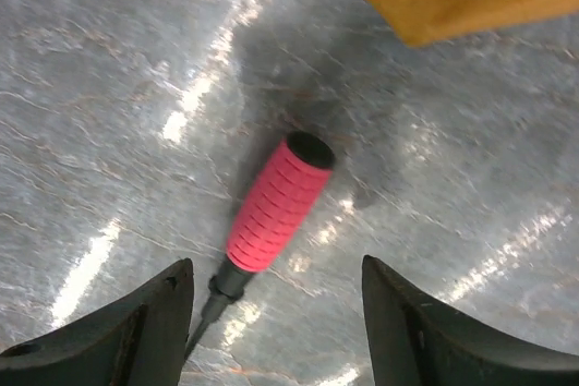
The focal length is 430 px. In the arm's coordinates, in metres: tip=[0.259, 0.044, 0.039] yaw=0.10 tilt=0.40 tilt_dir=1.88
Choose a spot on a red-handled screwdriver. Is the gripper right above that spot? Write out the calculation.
Red-handled screwdriver: pixel (279, 201)
Going straight down, the gripper lands at: (279, 253)
Offset right in the image ≈ 0.000 m
Offset up in the image ≈ 0.023 m
Image right, in the arm's axes = (cos(yaw), sin(yaw)) = (cos(0.10), sin(0.10)) = (0.995, 0.100)
Image up, in the arm's axes = (-sin(yaw), cos(yaw)) = (-0.100, 0.995)
Move = offset right * image right + offset up * image up = 0.000 * (0.995, 0.100) + 0.023 * (-0.100, 0.995) = (-0.002, 0.023) m
New position = tip + move = (0.259, 0.044) + (-0.002, 0.023) = (0.257, 0.067) m
Length of the move = sqrt((-0.002)^2 + 0.023^2) = 0.023 m
Lined up (within 0.02 m)? 0.023 >= 0.02, so no
